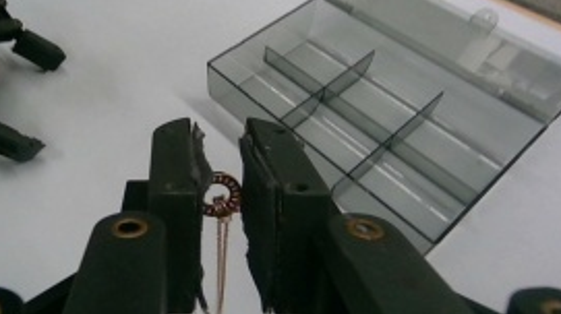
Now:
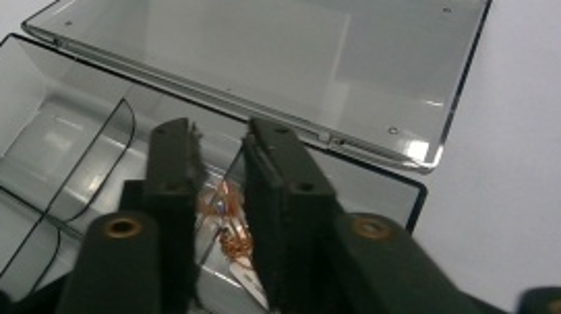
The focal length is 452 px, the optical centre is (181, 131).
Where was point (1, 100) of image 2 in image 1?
[297, 27]
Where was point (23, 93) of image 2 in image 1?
[305, 30]
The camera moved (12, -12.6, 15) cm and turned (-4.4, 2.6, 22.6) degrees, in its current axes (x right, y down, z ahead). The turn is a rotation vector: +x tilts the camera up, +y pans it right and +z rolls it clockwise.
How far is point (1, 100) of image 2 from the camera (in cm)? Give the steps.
Same point in image 1: (297, 27)
Lens distortion: small
With the camera's turn undone = (297, 27) rotated by (4.4, -2.6, -22.6) degrees = (222, -42)
Parallax in x = 222 − 1 = 221 px
Pixels from centre = 222 − 181 = 41 px
Depth = (focal length × move right − pixels from centre × move ahead) ÷ parallax = (452 × 12 − 41 × 15) ÷ 221 = (5424 − 615) ÷ 221 = 4809 ÷ 221 = 21.8 cm
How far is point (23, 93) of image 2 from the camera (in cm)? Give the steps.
Same point in image 1: (305, 30)
Lens distortion: small
With the camera's turn undone = (305, 30) rotated by (4.4, -2.6, -22.6) degrees = (231, -42)
Parallax in x = 231 − 23 = 208 px
Pixels from centre = 231 − 181 = 50 px
Depth = (focal length × move right − pixels from centre × move ahead) ÷ parallax = (452 × 12 − 50 × 15) ÷ 208 = (5424 − 750) ÷ 208 = 4674 ÷ 208 = 22.5 cm
